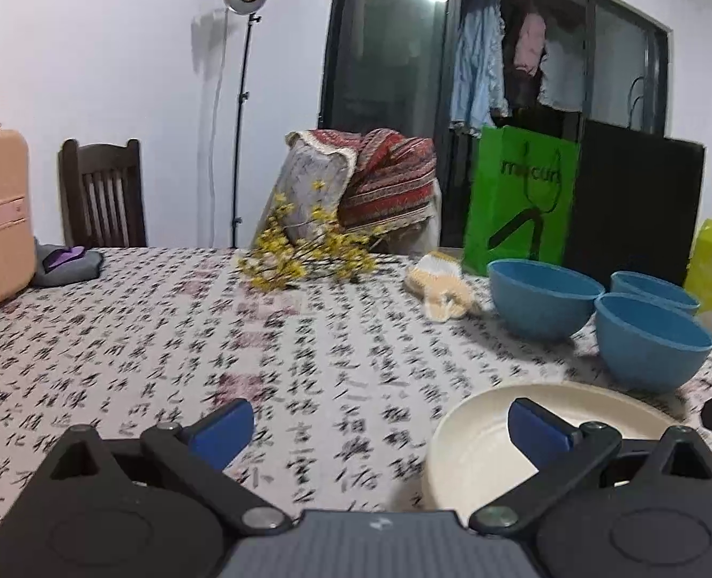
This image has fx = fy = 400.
### How do the spot at <331, 137> and the spot at <436, 276> compare, which is closer to the camera?
The spot at <436, 276>

### Compare the spot at <413, 48> with the spot at <511, 218>: which one is closer to the camera?
The spot at <511, 218>

### Measure the spot at <534, 232> to the spot at <436, 276>, straight line.
~231 mm

### Is the spot at <534, 232> in front of the spot at <440, 167>, as seen from the camera? Answer yes or no.
Yes

